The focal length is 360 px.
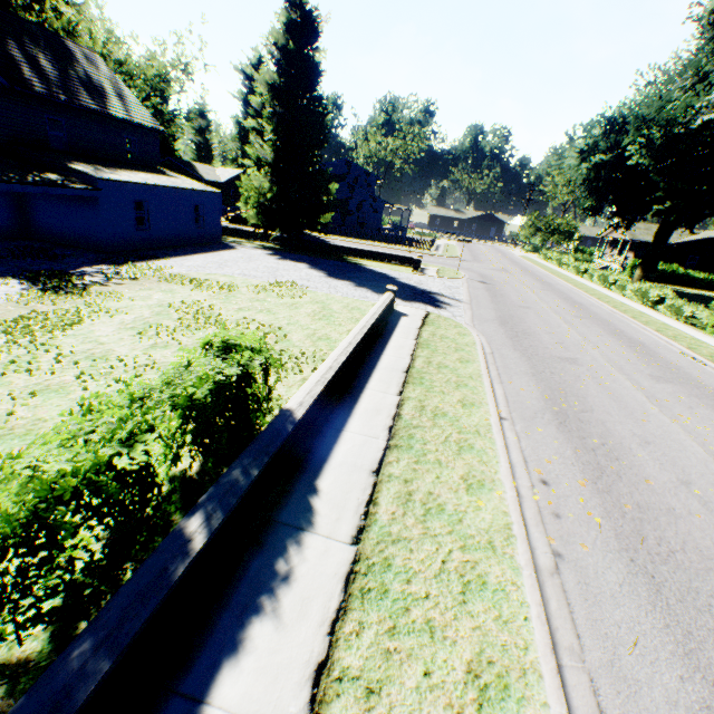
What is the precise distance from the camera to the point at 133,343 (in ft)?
29.1

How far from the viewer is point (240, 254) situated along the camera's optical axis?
74.7 ft

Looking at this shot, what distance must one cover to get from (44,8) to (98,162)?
1826 centimetres

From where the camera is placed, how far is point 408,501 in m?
5.05

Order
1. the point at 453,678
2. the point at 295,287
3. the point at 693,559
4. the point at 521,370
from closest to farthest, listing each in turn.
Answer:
the point at 453,678 < the point at 693,559 < the point at 521,370 < the point at 295,287

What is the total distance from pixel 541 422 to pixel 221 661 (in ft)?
23.7

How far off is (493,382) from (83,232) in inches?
821

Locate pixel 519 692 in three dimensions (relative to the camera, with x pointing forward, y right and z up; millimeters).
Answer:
(3146, 1431, -2955)

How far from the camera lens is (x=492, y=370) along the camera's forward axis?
33.9 feet

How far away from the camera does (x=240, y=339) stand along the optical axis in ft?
17.7

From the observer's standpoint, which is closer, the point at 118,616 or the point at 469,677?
the point at 118,616

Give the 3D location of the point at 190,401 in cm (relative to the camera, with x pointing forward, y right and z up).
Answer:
(396, -185, -49)

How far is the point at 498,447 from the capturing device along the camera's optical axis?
6.57m

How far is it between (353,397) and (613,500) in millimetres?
4836

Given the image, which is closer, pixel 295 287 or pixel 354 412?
pixel 354 412

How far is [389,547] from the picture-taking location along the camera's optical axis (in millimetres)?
4328

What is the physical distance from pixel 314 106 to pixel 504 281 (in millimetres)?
18320

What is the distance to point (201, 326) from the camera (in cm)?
1045

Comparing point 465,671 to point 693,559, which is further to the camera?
point 693,559

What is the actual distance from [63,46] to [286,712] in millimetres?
34805

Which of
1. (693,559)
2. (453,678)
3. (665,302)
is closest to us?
(453,678)

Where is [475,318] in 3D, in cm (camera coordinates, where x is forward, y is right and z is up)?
(1556, 518, 168)

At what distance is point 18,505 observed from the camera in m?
2.37
